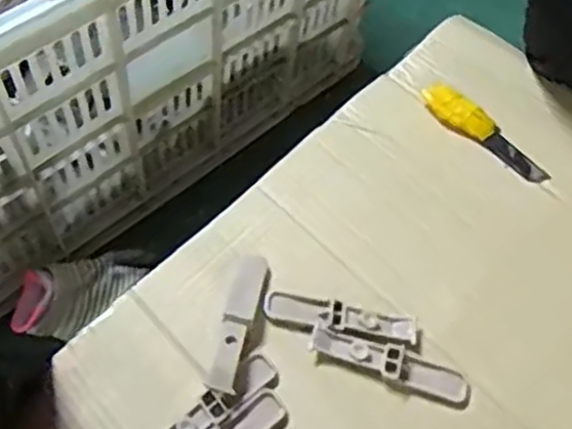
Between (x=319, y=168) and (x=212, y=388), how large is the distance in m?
0.191

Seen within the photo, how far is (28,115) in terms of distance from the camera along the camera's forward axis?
557 millimetres

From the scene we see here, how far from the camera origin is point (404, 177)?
0.564 m

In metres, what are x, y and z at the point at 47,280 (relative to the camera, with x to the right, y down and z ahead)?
(-0.254, 0.070, 0.721)

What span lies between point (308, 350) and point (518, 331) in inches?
5.91

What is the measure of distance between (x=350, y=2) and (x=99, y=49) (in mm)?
364

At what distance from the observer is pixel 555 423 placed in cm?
49.1

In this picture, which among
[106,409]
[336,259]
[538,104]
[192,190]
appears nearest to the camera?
[106,409]

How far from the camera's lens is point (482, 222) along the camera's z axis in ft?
1.835

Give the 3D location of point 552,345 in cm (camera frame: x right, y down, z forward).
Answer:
(17.7, 8.5, 52.0)

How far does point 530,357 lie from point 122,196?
462mm

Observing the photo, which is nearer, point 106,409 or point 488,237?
point 106,409

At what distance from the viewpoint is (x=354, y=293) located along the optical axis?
52.1 cm

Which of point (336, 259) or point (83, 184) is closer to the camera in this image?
point (336, 259)

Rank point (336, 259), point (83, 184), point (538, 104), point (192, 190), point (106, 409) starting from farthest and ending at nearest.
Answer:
1. point (192, 190)
2. point (83, 184)
3. point (538, 104)
4. point (336, 259)
5. point (106, 409)

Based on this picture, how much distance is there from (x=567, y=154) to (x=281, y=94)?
0.392m

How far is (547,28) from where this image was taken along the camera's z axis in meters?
0.602

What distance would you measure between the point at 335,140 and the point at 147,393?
0.240m

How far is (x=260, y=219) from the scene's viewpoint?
528 millimetres

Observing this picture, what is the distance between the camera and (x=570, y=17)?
0.597m

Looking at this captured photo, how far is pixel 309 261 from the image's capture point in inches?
20.59

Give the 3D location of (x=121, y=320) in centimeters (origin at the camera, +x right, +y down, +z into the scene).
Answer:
(-11.6, 7.3, 48.5)

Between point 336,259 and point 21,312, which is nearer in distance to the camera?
point 336,259
